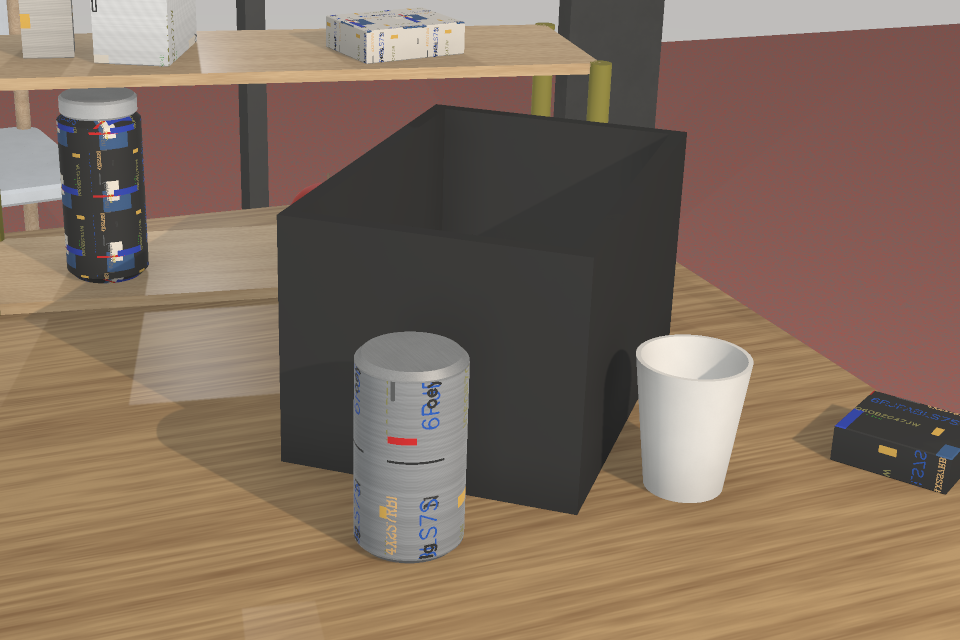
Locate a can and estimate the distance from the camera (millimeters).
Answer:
(410, 445), 853 millimeters

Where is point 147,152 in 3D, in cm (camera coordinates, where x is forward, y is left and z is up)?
(455.0, 99.3, 50.0)

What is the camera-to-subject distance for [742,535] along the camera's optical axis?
93.0 centimetres

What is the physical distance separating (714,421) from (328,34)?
52.8 centimetres

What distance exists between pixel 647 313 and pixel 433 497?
28.6 cm

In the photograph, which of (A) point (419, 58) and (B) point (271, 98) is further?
(B) point (271, 98)

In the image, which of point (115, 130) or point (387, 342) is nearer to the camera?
point (387, 342)

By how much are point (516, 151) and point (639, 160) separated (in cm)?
9.7

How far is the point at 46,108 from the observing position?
4.980 meters

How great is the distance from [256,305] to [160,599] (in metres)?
0.440

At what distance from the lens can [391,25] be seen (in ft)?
4.078

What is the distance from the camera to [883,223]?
13.621 feet

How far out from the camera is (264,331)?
120.0cm

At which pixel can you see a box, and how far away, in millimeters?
(901, 441), 997 millimeters

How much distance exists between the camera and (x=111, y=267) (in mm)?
1249

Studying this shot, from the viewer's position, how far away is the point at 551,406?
92.4cm

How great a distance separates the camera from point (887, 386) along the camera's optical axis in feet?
10.335

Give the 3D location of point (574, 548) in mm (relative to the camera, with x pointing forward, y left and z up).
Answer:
(909, -56, -136)

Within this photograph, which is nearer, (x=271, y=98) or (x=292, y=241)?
(x=292, y=241)
